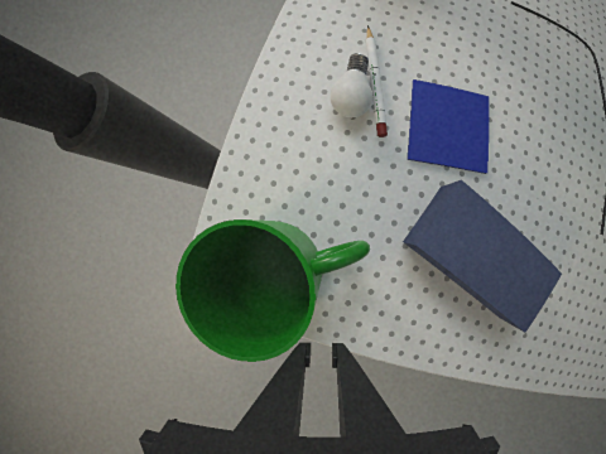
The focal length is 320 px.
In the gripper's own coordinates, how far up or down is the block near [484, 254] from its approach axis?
up 3.3 cm

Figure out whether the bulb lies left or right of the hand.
right

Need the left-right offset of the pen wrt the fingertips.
right 4.5 cm

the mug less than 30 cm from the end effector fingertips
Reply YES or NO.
YES

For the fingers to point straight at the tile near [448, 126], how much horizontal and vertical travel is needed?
right 10.8 cm / up 13.4 cm

